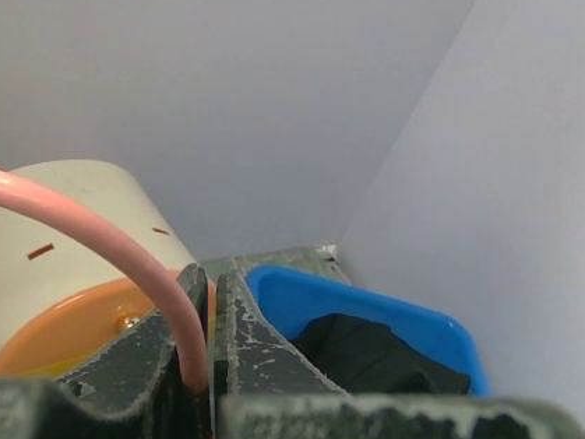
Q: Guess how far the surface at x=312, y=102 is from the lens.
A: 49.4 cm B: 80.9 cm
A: B: 80.9 cm
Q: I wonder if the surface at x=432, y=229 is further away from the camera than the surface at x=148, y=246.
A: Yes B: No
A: A: Yes
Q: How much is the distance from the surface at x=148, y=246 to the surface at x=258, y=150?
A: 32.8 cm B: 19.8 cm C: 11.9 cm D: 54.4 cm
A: A: 32.8 cm
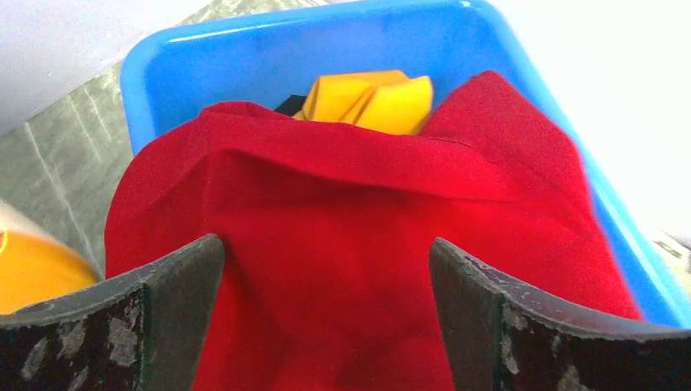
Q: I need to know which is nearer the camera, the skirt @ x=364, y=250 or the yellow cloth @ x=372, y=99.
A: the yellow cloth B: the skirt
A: B: the skirt
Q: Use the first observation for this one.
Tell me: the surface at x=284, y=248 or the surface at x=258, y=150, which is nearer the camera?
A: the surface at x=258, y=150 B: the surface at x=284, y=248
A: A: the surface at x=258, y=150
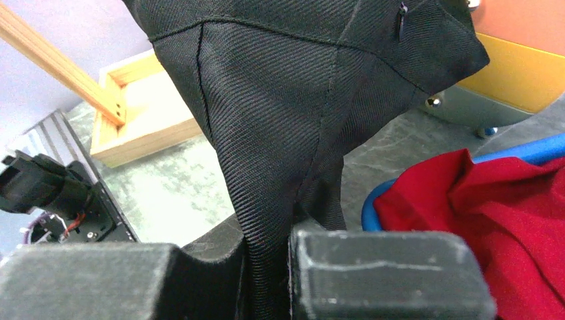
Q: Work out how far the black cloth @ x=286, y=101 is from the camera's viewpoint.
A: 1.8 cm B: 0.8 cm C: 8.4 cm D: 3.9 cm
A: C: 8.4 cm
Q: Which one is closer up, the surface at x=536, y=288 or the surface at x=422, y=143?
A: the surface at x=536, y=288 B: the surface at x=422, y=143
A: A: the surface at x=536, y=288
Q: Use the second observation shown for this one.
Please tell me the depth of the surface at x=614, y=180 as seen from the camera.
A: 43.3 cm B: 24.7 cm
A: A: 43.3 cm
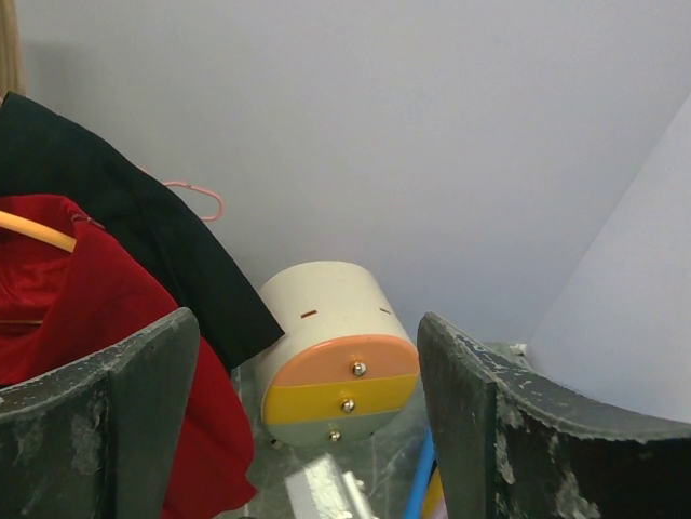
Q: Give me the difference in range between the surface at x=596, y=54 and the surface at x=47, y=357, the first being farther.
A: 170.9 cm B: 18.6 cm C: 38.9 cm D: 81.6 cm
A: C: 38.9 cm
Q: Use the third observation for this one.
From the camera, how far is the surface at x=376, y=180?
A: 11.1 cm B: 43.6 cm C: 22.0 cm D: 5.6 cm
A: B: 43.6 cm
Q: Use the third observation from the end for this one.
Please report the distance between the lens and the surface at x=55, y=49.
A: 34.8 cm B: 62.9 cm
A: A: 34.8 cm
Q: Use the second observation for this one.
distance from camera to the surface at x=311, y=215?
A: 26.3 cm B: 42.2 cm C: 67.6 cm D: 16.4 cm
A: D: 16.4 cm
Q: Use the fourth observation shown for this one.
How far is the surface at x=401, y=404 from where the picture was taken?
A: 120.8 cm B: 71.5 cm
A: B: 71.5 cm
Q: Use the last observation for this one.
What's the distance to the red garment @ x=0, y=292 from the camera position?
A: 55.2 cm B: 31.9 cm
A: B: 31.9 cm
